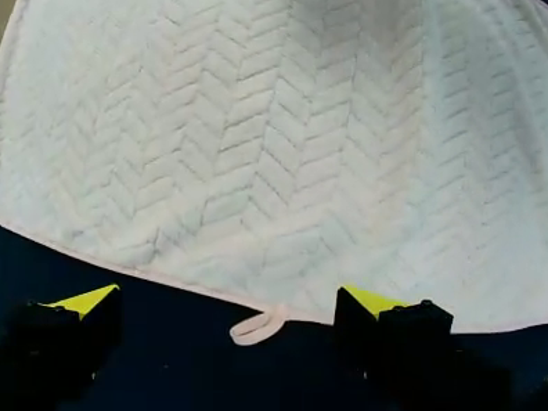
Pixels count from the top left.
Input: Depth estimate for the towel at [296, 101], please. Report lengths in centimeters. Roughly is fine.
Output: 18 cm
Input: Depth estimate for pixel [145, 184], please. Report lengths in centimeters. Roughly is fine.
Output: 19 cm
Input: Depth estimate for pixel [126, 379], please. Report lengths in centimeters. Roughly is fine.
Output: 20 cm
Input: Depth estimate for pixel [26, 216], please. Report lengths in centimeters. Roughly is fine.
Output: 20 cm
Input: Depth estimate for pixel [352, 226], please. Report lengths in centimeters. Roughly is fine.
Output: 19 cm
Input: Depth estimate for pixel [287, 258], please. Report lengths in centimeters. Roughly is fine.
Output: 19 cm
